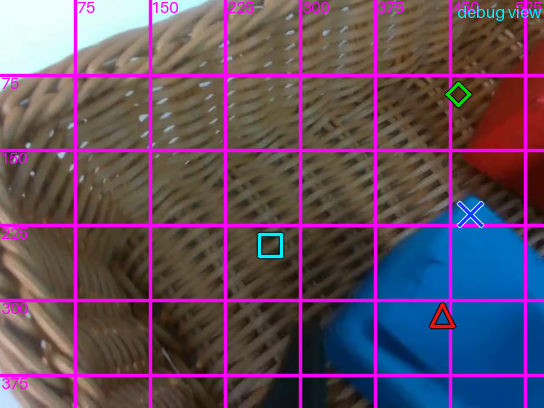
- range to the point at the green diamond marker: 22.3 cm
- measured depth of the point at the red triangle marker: 13.5 cm
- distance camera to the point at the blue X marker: 14.7 cm
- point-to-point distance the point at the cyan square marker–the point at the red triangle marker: 7.0 cm
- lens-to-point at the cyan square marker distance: 18.7 cm
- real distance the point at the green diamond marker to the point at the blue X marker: 9.4 cm
